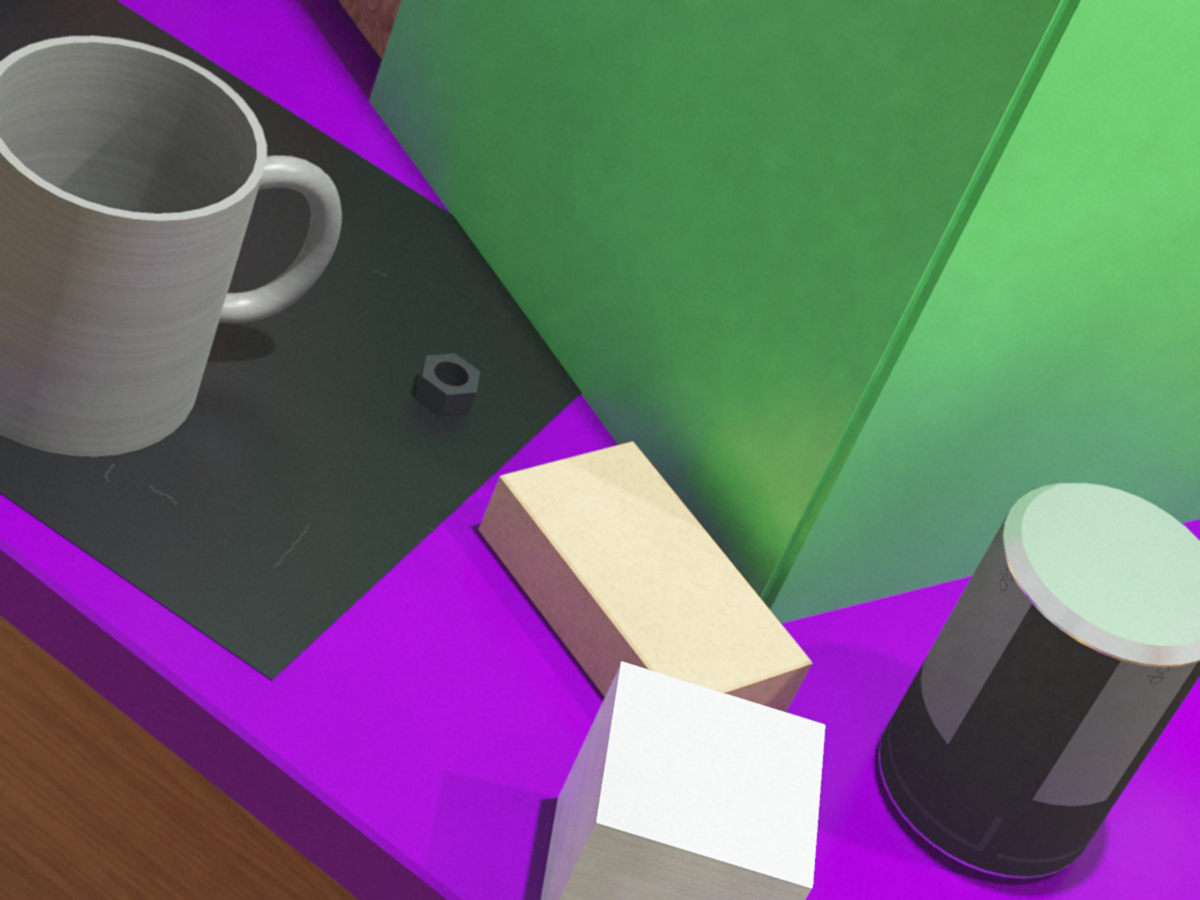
The z-distance from the camera to the block near x=687, y=799 is 31.6 in.
The real-world distance between the can near x=1048, y=680 and the block near x=687, y=799 is approximately 4.8 in.
In camera coordinates, the box near x=637, y=578 has a depth of 36.0 in.
The distance from the camera to the mug near x=121, y=276 comes out to 34.1 in.
Looking at the point at x=65, y=824 and the can near x=1048, y=680, the one further back is the point at x=65, y=824.
In this image, the depth of the point at x=514, y=481 is roughly 36.6 in.
Relative to the camera, the point at x=781, y=128 sits at a depth of 35.4 in.
